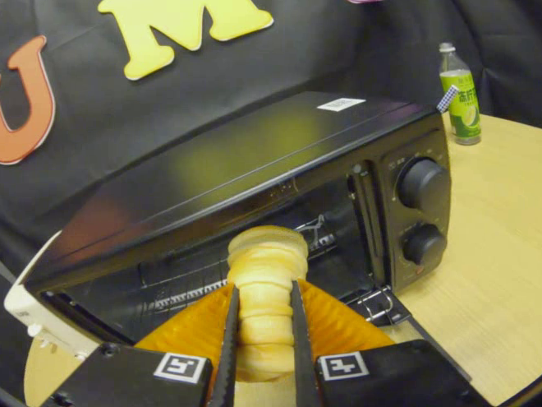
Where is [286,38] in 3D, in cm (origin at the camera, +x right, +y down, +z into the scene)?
(3.4, -39.4, 44.9)

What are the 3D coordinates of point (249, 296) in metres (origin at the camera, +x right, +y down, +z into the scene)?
(-0.010, 0.053, 0.123)

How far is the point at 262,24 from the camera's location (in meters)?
0.429

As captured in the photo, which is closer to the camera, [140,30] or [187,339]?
[187,339]

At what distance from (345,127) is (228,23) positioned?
472mm

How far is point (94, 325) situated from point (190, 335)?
162 millimetres

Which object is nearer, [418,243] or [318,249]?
[418,243]

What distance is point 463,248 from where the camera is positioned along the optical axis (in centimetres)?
23.0

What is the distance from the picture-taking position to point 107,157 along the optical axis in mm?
456

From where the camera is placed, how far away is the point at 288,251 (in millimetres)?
154

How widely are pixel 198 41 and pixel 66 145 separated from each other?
1.225 ft

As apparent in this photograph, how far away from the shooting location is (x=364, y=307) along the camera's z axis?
0.649 ft

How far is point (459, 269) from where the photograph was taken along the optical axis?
0.212 m

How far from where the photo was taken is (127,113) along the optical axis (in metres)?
0.438

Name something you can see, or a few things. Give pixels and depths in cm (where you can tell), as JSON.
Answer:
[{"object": "small capped green bottle", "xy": [461, 99], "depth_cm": 32.3}, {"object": "light wooden table", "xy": [537, 251]}, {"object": "thin silver wire rack", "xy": [193, 294]}]

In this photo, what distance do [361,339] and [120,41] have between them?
2.069ft

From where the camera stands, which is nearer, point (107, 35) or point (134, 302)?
point (134, 302)

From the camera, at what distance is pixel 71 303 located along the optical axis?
0.153m
